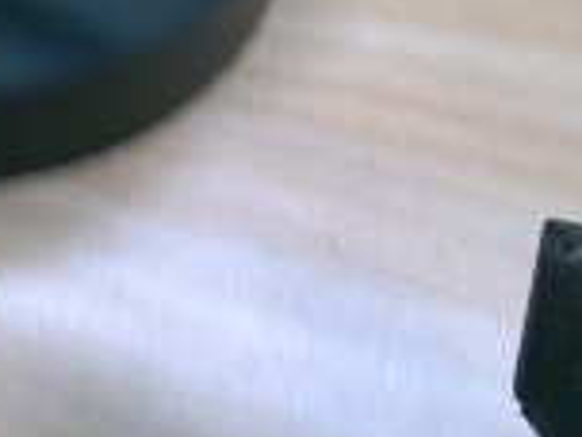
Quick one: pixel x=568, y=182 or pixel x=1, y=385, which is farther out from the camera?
pixel x=568, y=182
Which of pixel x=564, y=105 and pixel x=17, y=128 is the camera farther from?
pixel x=564, y=105
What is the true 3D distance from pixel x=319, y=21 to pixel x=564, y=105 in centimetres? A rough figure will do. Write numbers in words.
five centimetres
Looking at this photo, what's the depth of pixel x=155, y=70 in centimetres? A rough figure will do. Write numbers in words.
fourteen centimetres
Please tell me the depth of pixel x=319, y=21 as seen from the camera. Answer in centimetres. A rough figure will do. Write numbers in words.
eighteen centimetres
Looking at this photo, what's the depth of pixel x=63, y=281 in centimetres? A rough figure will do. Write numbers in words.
fourteen centimetres
